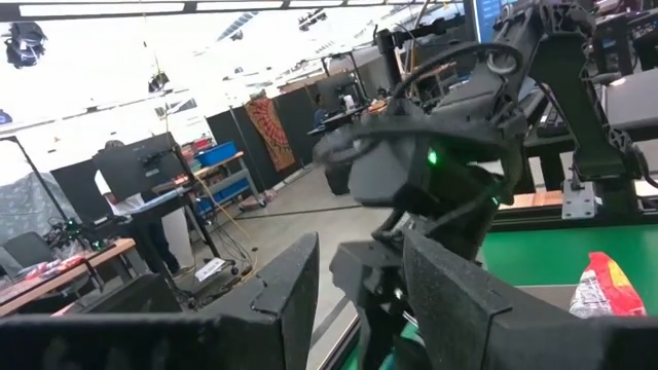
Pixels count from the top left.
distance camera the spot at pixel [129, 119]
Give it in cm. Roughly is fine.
460
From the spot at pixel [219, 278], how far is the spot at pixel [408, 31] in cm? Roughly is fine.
286
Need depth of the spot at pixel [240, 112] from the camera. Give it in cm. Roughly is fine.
556
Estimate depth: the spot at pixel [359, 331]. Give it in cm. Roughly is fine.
56
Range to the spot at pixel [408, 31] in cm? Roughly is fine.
115
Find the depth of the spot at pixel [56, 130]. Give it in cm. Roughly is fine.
404
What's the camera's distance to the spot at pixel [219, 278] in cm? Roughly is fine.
323
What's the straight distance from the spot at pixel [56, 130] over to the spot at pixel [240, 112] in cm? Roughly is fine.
246
